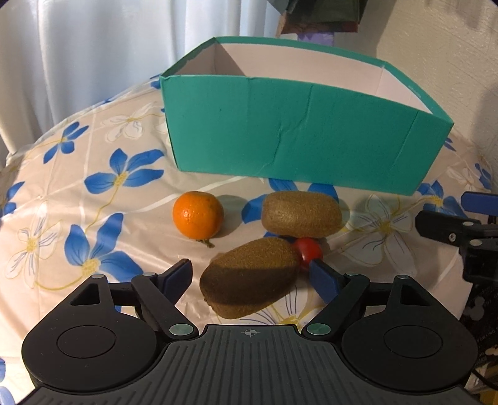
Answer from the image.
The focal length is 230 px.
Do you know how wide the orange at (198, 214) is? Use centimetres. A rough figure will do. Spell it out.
four centimetres
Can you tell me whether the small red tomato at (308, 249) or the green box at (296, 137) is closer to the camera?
the small red tomato
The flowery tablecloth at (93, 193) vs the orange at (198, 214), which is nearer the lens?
the orange
